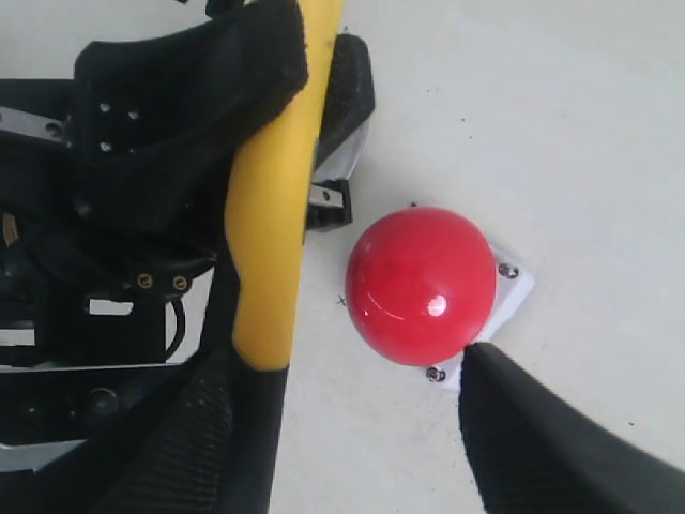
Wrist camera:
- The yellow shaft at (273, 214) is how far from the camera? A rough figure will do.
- roughly 12 centimeters
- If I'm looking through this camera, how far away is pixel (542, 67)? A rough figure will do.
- roughly 34 centimeters
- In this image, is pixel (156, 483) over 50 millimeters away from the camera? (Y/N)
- Y
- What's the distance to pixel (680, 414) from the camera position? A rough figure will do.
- roughly 26 centimeters
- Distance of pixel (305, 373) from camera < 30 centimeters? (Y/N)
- N
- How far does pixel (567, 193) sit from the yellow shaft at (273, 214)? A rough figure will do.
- roughly 25 centimeters
